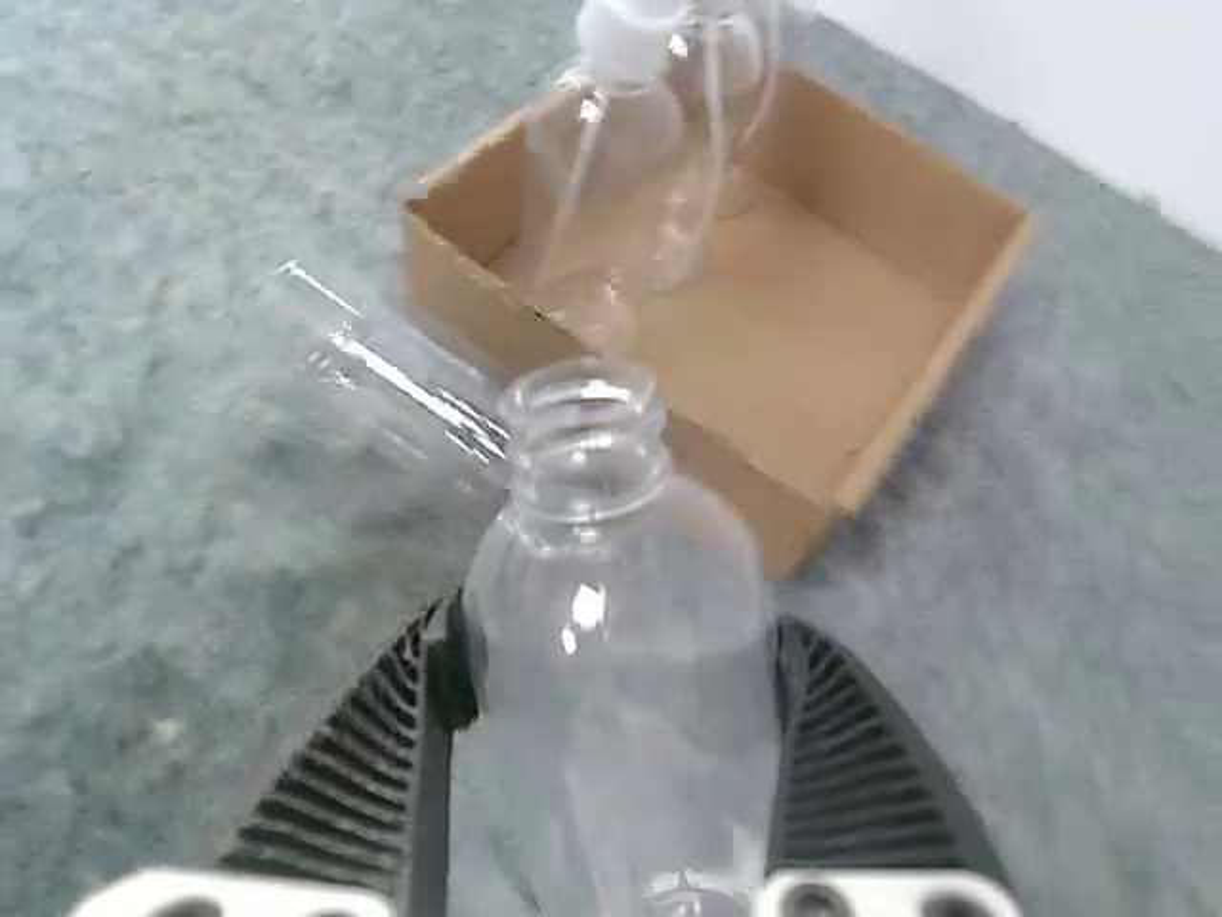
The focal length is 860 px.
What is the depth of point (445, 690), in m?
0.117
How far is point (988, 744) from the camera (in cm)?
26.4
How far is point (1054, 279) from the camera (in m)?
0.381
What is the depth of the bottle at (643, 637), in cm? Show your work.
Actual span: about 4.4 cm
Endpoints: (470, 637), (774, 637)
Span in the image = 774 - 470 = 304 px
Depth = focal length * actual span / span in the image = 860 * 4.4 / 304 = 12.4 cm
